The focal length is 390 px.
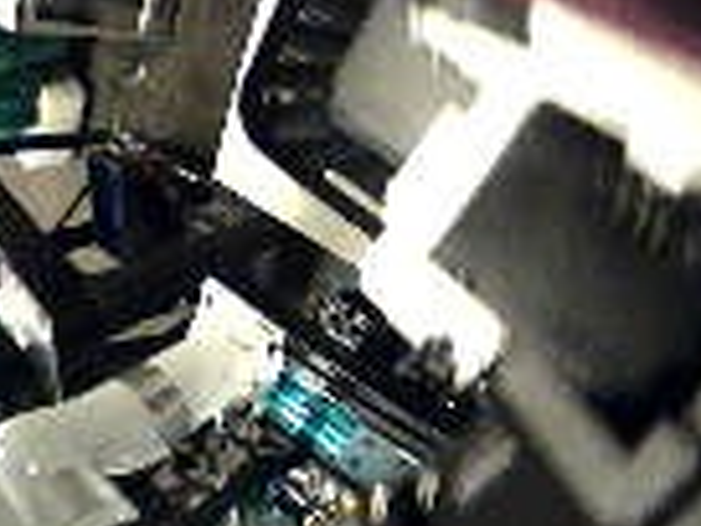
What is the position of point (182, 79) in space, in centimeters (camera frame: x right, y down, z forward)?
(-66.6, -71.7, 133.8)

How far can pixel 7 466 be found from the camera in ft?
0.785

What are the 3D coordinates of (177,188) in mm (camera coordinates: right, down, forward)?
(-587, -240, 1224)

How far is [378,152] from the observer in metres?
0.404

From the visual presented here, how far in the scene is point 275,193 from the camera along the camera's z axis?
0.485m

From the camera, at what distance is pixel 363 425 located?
466mm

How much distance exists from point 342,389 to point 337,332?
2.87 inches

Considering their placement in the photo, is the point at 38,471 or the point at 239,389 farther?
the point at 239,389

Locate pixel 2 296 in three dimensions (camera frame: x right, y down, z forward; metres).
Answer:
(-0.607, 0.094, 0.534)

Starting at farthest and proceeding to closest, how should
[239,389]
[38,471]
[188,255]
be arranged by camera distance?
1. [188,255]
2. [239,389]
3. [38,471]

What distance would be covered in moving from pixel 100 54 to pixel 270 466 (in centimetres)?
201.6

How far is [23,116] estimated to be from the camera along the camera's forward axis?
1.290 metres

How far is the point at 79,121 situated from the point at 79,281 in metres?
1.624

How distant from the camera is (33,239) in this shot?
591 mm

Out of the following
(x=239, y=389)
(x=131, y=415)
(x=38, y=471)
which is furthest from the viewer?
(x=239, y=389)

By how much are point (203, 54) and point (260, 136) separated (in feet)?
4.114

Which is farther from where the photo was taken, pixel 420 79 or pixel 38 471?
pixel 420 79

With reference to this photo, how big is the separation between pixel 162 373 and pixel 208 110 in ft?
3.988

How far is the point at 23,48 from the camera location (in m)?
1.153

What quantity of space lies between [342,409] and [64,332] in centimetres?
41.9

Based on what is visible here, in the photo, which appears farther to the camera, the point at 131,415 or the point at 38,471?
the point at 131,415

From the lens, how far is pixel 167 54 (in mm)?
1330

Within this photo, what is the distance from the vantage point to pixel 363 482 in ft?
1.631
